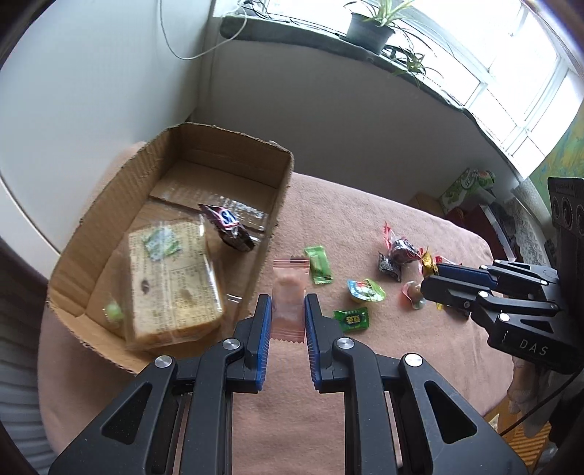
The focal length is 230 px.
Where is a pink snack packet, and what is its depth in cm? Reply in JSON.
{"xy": [291, 273], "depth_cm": 12.5}
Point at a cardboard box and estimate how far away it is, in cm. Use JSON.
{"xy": [193, 164], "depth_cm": 27.7}
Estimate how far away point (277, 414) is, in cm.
15.8
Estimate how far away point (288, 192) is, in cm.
29.9
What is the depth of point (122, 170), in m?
0.176
